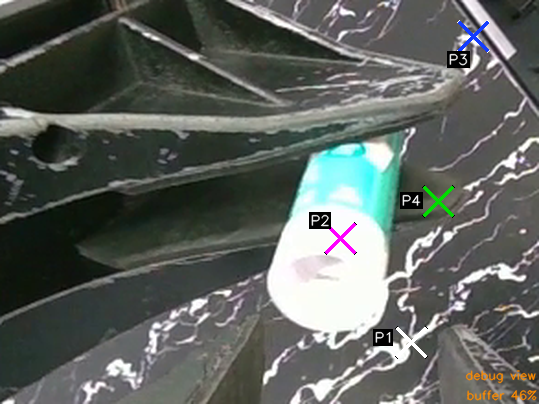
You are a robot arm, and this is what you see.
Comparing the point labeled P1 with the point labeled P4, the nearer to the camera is the point labeled P4.
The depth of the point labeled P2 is 12.1 centimeters.
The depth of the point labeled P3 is 55.1 centimeters.
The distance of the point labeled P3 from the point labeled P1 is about 24.2 centimeters.
